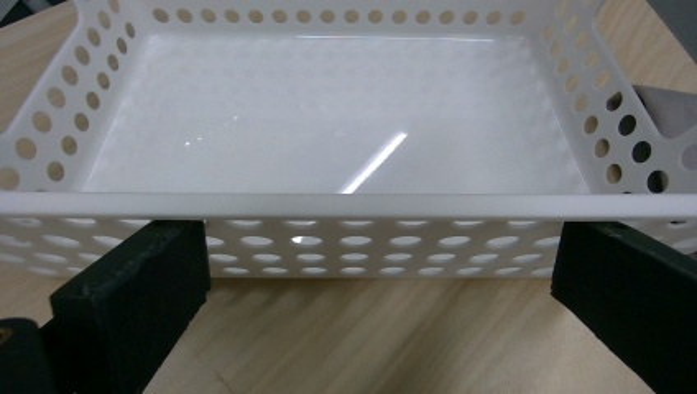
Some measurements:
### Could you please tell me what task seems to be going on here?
The gripper seems to be positioned at the near edge of a white plastic basket, perhaps to grasp or move it.

### distance pixel (582, 148) and the spot at (669, 105)
In inches, please.
The distance is about 1.5 inches.

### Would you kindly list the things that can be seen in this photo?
An empty white plastic basket with holes in its sides, a light wood-grain surface, two dark gripper fingers and a partly visible grey object at the right edge are in view.

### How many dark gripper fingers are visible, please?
There are two dark gripper fingers visible.

